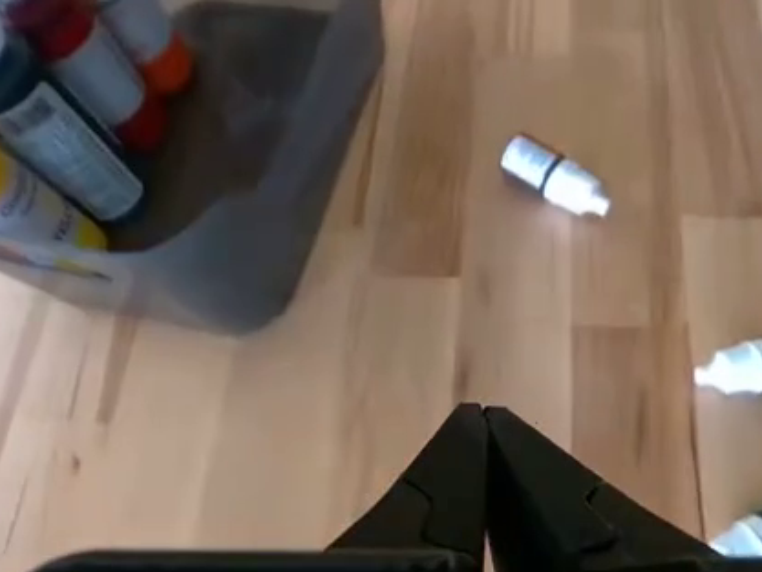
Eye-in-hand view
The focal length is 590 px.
The tiny bottle at (552, 174) length in metres? 0.049 m
Of the grey tub at (214, 218) and the tiny bottle at (552, 174), which sits deeper in the scene? the tiny bottle
What's the minimum gripper opening that fits around the tiny bottle at (552, 174) in metres? 0.019 m
